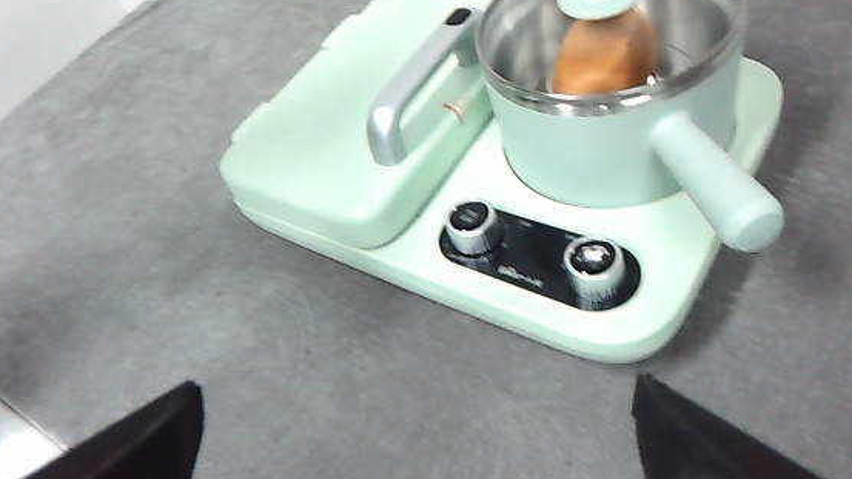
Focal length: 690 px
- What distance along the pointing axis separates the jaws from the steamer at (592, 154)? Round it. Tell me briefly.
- 29 cm.
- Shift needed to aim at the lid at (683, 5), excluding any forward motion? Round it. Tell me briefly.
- I'd say 17 cm right and 5 cm up.
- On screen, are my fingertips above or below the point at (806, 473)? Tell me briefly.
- The fingertips appear above the point at (806, 473) in the picture.
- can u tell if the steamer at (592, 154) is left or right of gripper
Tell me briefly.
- Easy: right.
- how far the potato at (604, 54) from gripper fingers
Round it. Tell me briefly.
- I'd put it at 34 cm.
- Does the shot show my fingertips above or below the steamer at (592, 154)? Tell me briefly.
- The fingertips appear below the steamer at (592, 154) in the shot.
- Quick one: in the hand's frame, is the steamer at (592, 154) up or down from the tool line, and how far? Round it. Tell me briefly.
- Go 3 cm down.
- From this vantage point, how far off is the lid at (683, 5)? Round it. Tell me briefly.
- About 44 cm.
